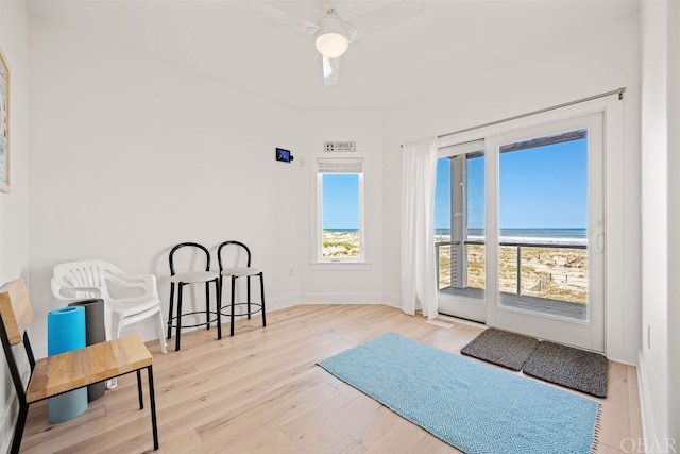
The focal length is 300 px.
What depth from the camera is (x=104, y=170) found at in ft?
8.30

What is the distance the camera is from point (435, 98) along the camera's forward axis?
344 centimetres

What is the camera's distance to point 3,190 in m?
1.58

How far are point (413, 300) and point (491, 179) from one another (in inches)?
63.1

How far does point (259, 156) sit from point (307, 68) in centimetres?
118

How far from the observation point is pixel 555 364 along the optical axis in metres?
2.25

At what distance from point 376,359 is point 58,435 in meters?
1.92

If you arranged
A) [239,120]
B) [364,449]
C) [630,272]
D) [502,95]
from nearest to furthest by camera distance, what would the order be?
[364,449] → [630,272] → [502,95] → [239,120]

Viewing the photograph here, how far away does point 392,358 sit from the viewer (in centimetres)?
237

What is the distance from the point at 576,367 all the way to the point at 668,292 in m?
1.58

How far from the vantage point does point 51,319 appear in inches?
66.1

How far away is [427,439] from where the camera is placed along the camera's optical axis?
1.51m

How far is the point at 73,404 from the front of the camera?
65.6 inches

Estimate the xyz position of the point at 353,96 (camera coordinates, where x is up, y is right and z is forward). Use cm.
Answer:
(157, 16, 356)

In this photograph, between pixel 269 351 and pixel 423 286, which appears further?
pixel 423 286

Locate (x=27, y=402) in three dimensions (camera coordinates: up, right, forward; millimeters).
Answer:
(-671, -1198, 1137)

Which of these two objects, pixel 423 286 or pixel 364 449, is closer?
pixel 364 449

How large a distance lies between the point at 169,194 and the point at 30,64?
1290 mm

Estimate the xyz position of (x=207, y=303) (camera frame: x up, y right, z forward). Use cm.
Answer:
(-77, -132, 297)

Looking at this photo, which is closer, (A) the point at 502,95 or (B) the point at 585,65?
(B) the point at 585,65

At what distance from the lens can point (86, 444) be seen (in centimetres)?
147

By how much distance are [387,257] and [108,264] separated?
298 cm

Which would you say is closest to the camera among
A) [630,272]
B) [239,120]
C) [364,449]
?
[364,449]
